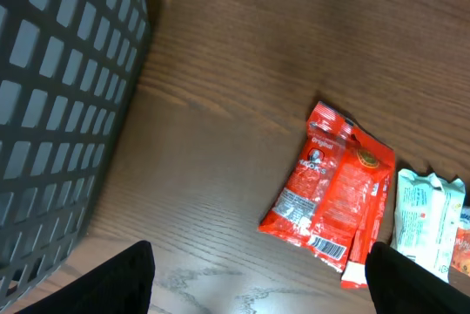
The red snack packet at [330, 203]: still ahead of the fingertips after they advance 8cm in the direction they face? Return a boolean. True
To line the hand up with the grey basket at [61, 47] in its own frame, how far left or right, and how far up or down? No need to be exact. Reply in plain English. In the end effector's frame, pointing the fingers straight at the grey basket at [61, 47] calls for a shift of 13cm left and 6cm up.
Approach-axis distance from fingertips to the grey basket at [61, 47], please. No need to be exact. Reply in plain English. The axial distance from the jaws to the grey basket at [61, 47] is 13cm.
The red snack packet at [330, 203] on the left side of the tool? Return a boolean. False
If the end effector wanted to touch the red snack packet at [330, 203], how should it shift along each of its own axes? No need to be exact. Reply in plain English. In the end effector's own frame, reaching the red snack packet at [330, 203] takes a move of 8cm right, 11cm down and 19cm forward.
